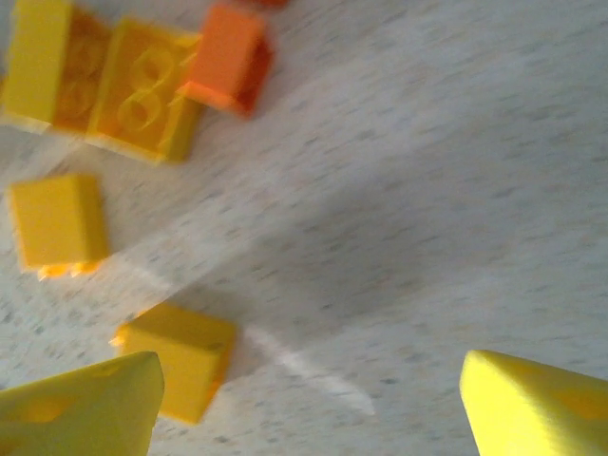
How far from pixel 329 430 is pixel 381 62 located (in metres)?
0.166

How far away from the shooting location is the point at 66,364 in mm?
180

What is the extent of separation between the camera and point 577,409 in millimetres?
68

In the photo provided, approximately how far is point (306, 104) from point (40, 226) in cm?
12.4

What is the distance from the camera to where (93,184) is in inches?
6.48

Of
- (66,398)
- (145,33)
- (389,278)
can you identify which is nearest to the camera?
(66,398)

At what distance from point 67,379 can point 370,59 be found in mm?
149

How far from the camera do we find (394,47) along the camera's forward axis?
15.2 centimetres

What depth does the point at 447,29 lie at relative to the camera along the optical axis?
14.9 centimetres

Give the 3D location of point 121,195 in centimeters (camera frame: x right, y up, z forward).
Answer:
(-8.4, 1.7, 16.8)

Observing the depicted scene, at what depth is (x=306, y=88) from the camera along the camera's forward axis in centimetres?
15.7

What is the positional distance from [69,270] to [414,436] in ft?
0.575

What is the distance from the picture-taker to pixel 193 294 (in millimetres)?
171

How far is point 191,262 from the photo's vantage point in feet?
0.556

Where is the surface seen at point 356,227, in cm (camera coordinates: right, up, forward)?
(2.2, 0.2, 16.2)

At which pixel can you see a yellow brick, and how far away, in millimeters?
(181, 359), 144 millimeters

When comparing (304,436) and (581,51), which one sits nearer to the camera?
(581,51)

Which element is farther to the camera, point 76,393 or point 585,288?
point 585,288
